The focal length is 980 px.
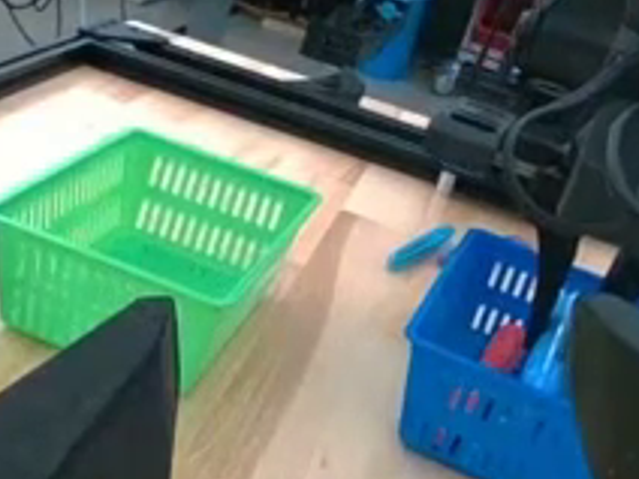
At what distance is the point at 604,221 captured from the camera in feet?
1.26

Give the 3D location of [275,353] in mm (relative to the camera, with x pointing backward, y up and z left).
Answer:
(-476, -55, 22)

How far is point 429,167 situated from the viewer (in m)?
0.78

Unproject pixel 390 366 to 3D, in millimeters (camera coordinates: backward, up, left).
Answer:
(-496, -63, -35)

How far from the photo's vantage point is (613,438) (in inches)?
3.83

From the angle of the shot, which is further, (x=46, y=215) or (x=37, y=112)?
(x=37, y=112)

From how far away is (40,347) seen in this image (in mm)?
427

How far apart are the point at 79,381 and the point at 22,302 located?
0.36 metres

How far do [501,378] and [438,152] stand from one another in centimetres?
10.5

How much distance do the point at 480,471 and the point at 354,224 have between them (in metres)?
0.26

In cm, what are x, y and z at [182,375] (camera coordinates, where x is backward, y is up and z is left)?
(-41.9, -5.7, 5.9)

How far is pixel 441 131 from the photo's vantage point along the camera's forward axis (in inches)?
17.09

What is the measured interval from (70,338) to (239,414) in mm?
80

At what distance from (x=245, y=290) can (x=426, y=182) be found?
0.37 m

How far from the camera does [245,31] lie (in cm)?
254.7

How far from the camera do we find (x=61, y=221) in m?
0.47

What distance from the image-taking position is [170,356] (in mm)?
97

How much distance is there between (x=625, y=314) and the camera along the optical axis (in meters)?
0.10

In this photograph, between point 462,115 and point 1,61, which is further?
point 1,61

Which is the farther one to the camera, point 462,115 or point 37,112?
point 37,112

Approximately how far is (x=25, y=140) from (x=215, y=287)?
18.7 cm
